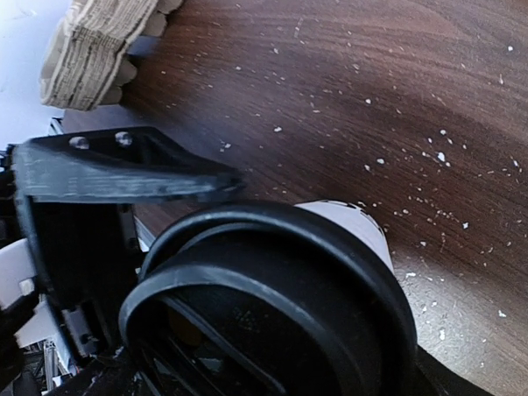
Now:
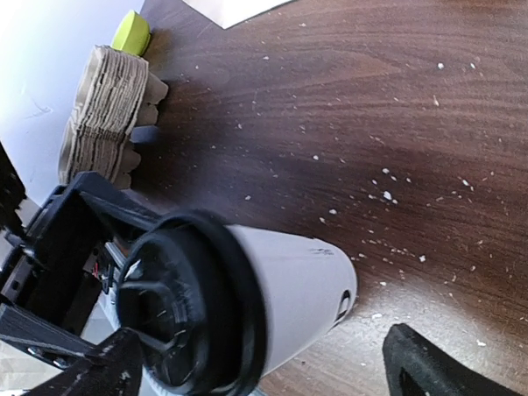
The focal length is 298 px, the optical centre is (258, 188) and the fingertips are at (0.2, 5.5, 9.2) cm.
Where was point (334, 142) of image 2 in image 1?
[391, 90]
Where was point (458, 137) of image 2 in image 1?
[516, 119]
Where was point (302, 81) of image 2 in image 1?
[361, 20]
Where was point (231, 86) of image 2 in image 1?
[269, 7]
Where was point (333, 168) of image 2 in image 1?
[387, 117]
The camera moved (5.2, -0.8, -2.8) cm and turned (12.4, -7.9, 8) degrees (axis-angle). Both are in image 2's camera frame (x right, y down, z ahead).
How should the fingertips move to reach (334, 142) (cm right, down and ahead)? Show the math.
Match in image 1: (391, 90)
Lens distortion: too large to triangulate
Depth ~ 20.3 cm
Right of the camera ~ 5.3 cm
Down from the camera ~ -3.3 cm
From the fingertips = (right, down, depth) - fingertips = (5.3, -3.3, 20.3) - (0.2, 5.5, 9.2) = (5.1, -8.8, 11.1) cm
Between the fingers? no
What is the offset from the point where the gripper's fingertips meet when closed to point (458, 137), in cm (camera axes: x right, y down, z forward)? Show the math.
Match in image 1: (516, 119)
Lens distortion: too large to triangulate
Depth ~ 14.4 cm
Right of the camera ~ 11.6 cm
Down from the camera ~ -3.0 cm
From the fingertips = (right, down, depth) - fingertips = (11.6, -3.0, 14.4) - (0.2, 5.5, 9.2) = (11.4, -8.5, 5.2) cm
Between the fingers? no
